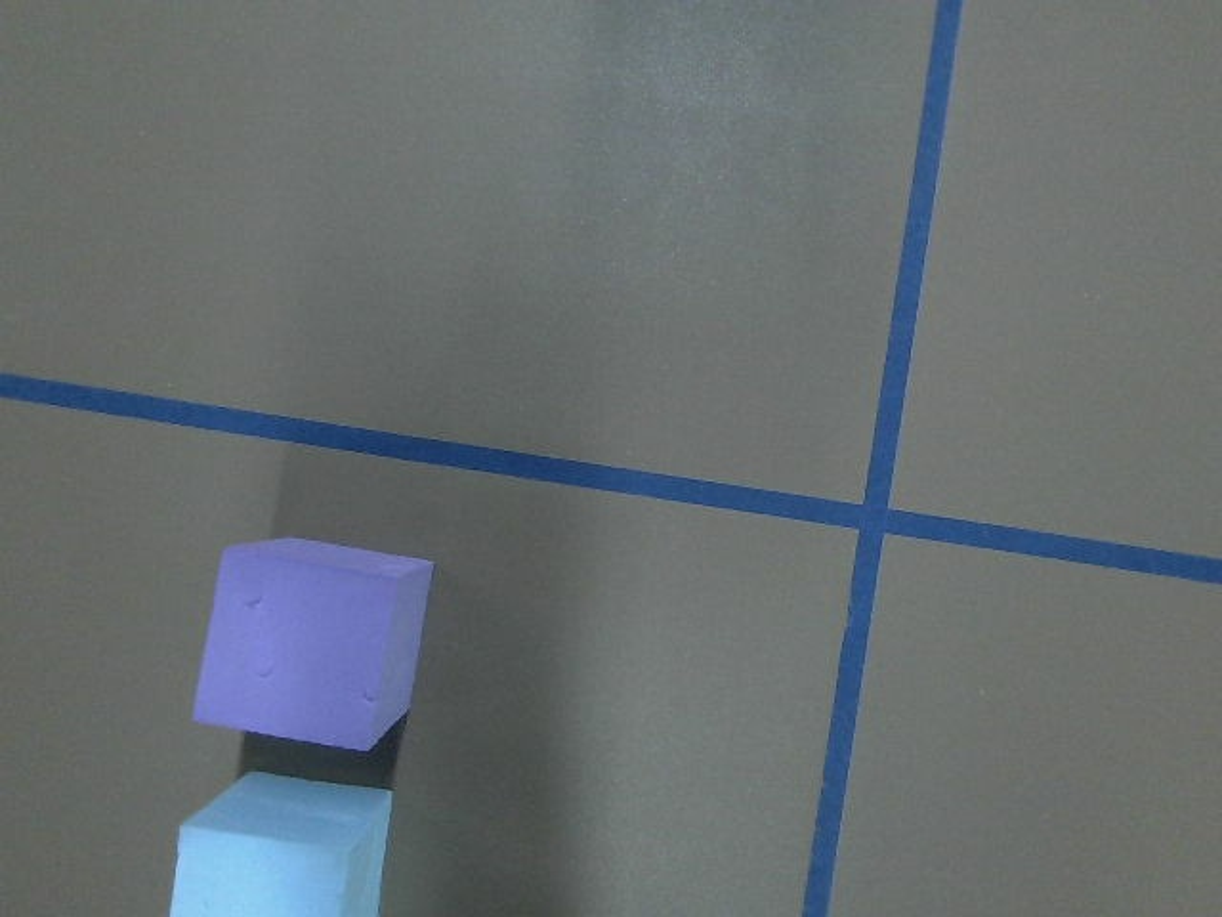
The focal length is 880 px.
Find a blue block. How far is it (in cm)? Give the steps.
Location: (277, 870)
Opposite edges: (178, 845), (384, 845)
Span in pixels = 384 − 178 = 206 px
Actual span ≈ 7.6 cm
Distance from the camera = focal length × actual span ÷ span in pixels = 880 × 7.6 ÷ 206 = 32.5 cm
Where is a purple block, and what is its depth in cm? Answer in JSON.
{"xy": [308, 640], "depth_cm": 30.2}
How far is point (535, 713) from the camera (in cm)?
36.1
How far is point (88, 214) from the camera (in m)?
0.367
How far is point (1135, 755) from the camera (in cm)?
35.9
